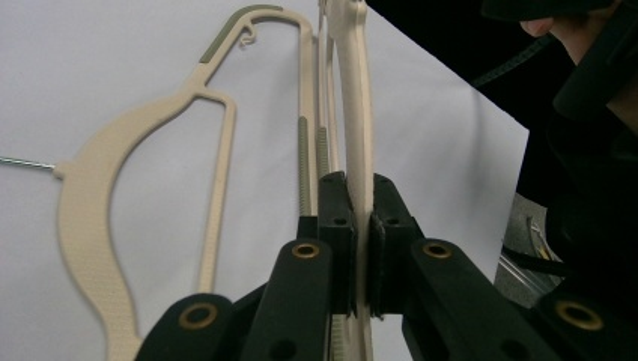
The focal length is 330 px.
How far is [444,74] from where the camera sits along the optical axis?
0.378m

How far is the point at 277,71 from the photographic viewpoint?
0.256 meters

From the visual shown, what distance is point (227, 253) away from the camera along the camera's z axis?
0.531 ft

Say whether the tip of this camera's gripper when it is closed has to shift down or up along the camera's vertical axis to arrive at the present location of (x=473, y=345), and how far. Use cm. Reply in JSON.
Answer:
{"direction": "down", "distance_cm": 1.7}

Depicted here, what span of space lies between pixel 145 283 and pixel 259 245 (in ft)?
0.179

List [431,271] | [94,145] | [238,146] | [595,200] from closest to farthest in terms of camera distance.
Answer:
[431,271]
[94,145]
[238,146]
[595,200]

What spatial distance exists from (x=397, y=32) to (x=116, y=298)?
1.268 ft

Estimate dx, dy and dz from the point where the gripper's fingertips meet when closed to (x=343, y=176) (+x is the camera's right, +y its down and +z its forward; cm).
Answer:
(-0.1, -0.9, 0.5)

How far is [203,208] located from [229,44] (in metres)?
0.139

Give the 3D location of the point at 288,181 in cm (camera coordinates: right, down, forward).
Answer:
(-1.9, 0.0, 20.1)

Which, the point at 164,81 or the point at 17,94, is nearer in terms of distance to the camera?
the point at 17,94

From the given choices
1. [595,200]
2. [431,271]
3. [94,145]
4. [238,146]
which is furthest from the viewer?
[595,200]

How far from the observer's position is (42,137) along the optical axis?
15.6 cm

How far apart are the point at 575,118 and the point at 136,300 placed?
297 millimetres

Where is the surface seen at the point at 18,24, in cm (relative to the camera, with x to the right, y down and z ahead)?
(-17.0, -8.8, 18.4)

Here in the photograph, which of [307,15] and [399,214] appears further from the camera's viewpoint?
[307,15]

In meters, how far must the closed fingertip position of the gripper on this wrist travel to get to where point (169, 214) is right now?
0.096

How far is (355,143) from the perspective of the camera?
0.088m

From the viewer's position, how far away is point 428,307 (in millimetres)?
63

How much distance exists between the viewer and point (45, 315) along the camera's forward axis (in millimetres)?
121

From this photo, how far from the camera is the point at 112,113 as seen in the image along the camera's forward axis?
178 millimetres

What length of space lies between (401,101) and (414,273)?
0.853 ft

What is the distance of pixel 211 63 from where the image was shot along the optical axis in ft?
0.744

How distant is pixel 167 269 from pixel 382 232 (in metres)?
0.111

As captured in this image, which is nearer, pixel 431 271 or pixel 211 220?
pixel 431 271

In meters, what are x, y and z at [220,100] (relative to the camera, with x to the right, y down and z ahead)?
(-0.064, -0.052, 0.212)

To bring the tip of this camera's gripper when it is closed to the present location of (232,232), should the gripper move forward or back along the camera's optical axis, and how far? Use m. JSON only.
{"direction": "forward", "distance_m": 0.055}
